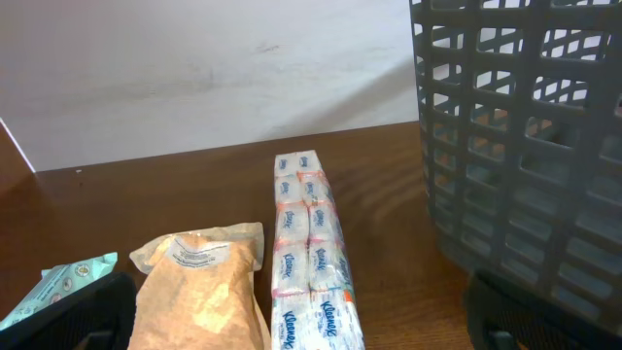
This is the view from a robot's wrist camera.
how far from the small teal packet seen at <58, 282> are the gripper tips right now
(1) 0.17 m
(2) 0.31 m
(3) 0.09 m
(2)
Needed: the hand-frame displacement taking the fingertips to the tan paper pouch seen at <199, 291>.
(1) right 0.10 m, then up 0.15 m, then forward 0.15 m
(2) left 0.10 m, then up 0.15 m, then forward 0.15 m
(3) right 0.10 m, then down 0.15 m, then forward 0.15 m
(4) left 0.10 m, then down 0.15 m, then forward 0.15 m
(4)
